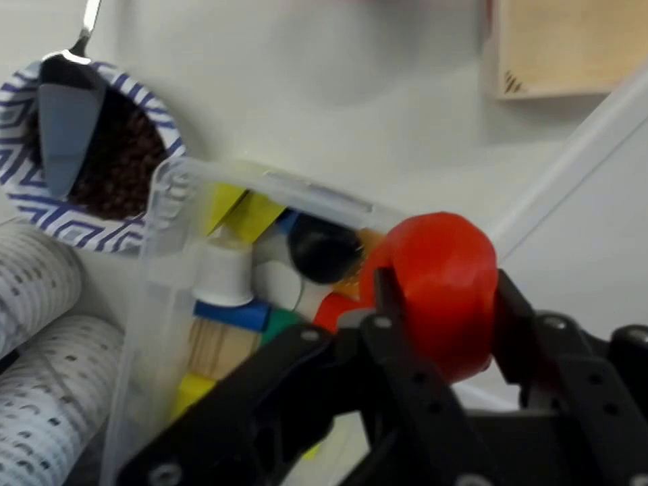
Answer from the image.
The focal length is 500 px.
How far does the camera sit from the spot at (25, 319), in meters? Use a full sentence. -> The distance between the lens and the spot at (25, 319) is 0.390 meters.
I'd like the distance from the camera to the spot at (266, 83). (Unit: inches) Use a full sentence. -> Looking through the camera, the spot at (266, 83) is about 15.0 inches away.
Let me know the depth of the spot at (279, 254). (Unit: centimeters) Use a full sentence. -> From the lens, the spot at (279, 254) is about 43.4 centimeters away.
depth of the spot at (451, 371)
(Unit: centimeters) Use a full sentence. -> The depth of the spot at (451, 371) is 15.2 centimeters.
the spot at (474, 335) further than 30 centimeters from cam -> No
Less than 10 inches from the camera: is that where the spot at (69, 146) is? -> No
